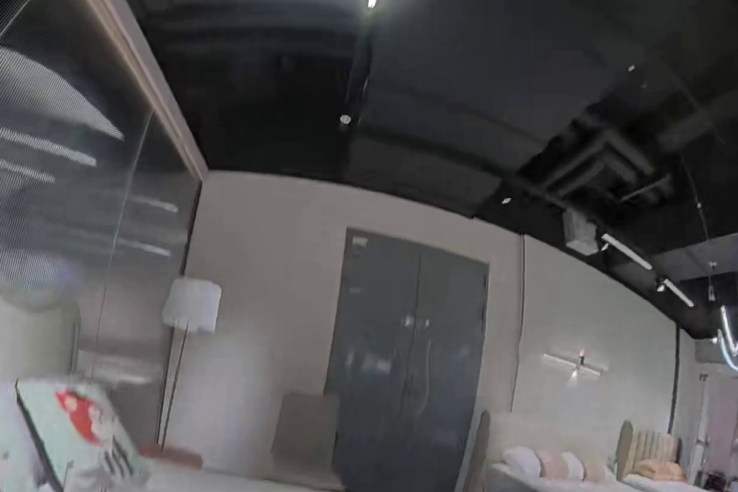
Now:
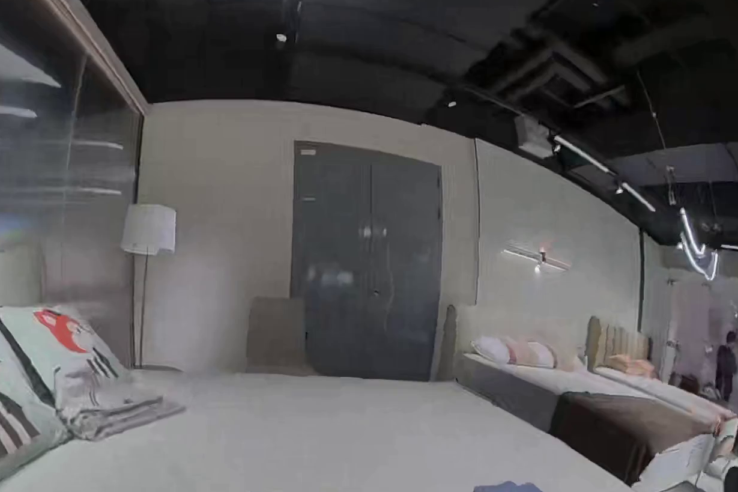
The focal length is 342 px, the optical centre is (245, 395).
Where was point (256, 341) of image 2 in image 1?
[284, 440]
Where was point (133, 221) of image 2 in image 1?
[176, 294]
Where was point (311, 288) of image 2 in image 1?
[349, 377]
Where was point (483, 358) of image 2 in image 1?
[512, 471]
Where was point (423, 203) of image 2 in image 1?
[468, 303]
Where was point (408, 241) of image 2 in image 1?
[449, 342]
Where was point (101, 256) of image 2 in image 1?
[140, 324]
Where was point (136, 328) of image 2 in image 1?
[165, 399]
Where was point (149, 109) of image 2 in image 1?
[209, 176]
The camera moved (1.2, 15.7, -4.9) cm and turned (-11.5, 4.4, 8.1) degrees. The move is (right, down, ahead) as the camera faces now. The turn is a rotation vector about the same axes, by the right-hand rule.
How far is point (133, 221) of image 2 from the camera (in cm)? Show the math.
In image 1: (176, 294)
Lens distortion: too large to triangulate
Depth by eye ≈ 197.7 cm
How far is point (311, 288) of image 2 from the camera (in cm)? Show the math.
In image 1: (349, 377)
Lens distortion: small
Corrected for the turn = (349, 377) rotated by (11.5, -4.4, -8.1) degrees = (316, 295)
Disparity in y = 295 - 288 = 7 px, too small to triangulate
Depth by eye ≈ 285.3 cm
